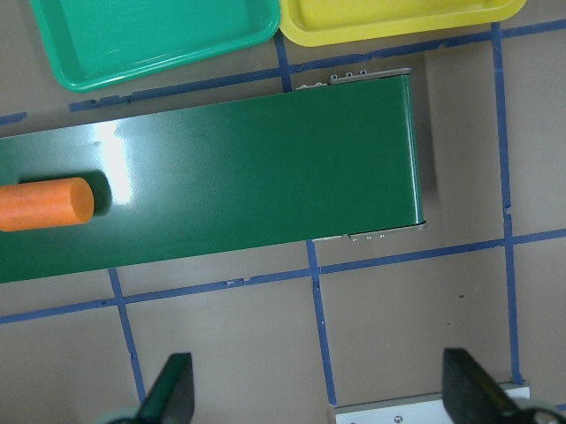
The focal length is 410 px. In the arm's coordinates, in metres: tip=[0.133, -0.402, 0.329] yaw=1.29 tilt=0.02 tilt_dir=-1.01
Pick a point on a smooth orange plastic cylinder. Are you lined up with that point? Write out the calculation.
Smooth orange plastic cylinder: pixel (56, 202)
Where the gripper would land: (300, 236)
Offset right in the picture ~ -0.230 m
Offset up in the picture ~ 0.042 m
Picture right, in the arm's axes = (cos(yaw), sin(yaw)) = (cos(1.29), sin(1.29)) = (0.277, 0.961)
Picture up, in the arm's axes = (-sin(yaw), cos(yaw)) = (-0.961, 0.277)
Move = offset right * picture right + offset up * picture up = -0.230 * (0.277, 0.961) + 0.042 * (-0.961, 0.277) = (-0.104, -0.209) m
Target = tip + move = (0.133, -0.402) + (-0.104, -0.209) = (0.029, -0.611) m
Distance to move = sqrt((-0.104)**2 + (-0.209)**2) = 0.233 m
Lined up (within 0.02 m)? 0.233 >= 0.02, so no
